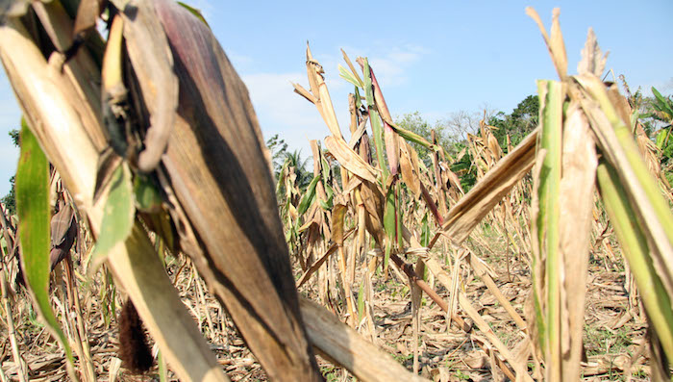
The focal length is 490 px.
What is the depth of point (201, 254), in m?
0.479
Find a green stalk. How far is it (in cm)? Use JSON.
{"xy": [552, 214], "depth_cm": 58.3}
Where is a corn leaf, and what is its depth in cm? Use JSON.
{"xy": [37, 228], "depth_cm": 55.9}
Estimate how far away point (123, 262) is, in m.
0.502
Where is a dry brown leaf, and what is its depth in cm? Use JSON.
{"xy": [576, 232], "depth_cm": 57.2}
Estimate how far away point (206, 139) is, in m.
0.498
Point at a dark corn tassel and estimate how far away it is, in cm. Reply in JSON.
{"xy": [133, 342], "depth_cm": 60.0}
